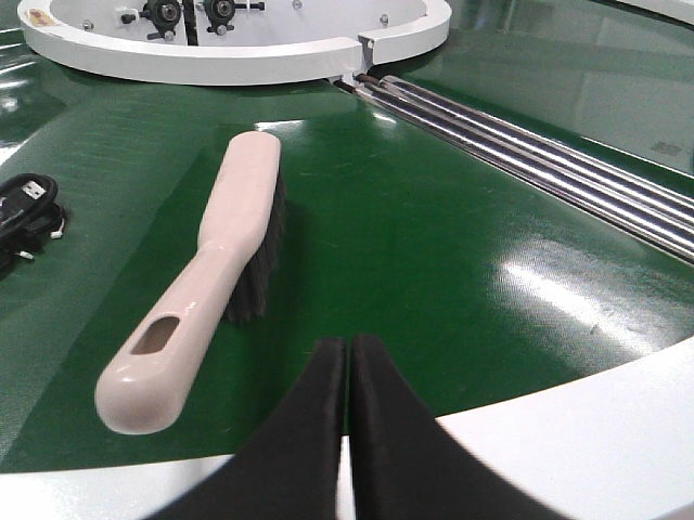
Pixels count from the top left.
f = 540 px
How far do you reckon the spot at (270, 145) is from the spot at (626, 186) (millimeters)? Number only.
315
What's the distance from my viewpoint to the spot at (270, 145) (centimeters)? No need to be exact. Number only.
37
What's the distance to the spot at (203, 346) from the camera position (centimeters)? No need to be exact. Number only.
19
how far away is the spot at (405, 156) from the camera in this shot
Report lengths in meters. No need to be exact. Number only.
0.50
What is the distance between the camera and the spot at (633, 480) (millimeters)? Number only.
196
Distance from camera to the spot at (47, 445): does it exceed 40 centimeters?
No
